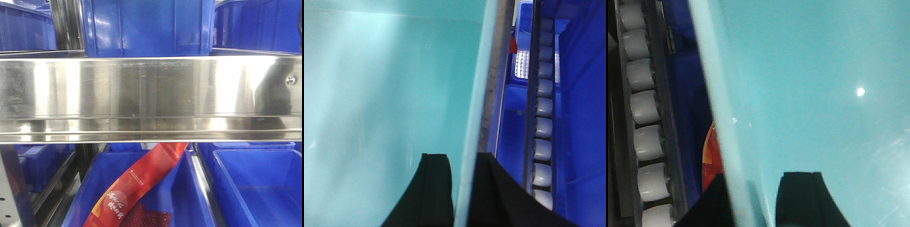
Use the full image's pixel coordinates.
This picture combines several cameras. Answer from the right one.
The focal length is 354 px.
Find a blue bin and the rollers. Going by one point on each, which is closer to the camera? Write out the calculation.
Blue bin: pixel (843, 82), depth ≈ 19.1 cm
Rollers: pixel (644, 107), depth ≈ 33.6 cm
Compare the depths: 19.1 < 33.6
Closer: blue bin
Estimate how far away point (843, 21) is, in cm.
19.7
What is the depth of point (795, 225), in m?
0.09
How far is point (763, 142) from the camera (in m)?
0.18
